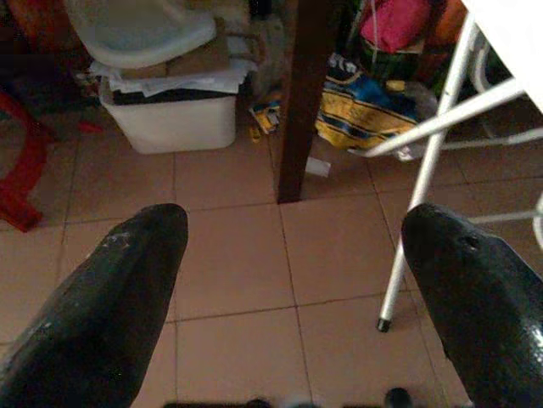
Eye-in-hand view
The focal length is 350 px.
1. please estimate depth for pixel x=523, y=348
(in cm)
about 5.7 centimetres
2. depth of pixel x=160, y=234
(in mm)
about 79 millimetres
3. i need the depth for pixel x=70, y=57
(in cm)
about 90.3 centimetres
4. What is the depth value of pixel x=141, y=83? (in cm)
about 77.9 centimetres
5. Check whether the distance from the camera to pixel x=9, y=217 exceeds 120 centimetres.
no
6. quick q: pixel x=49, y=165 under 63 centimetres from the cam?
no
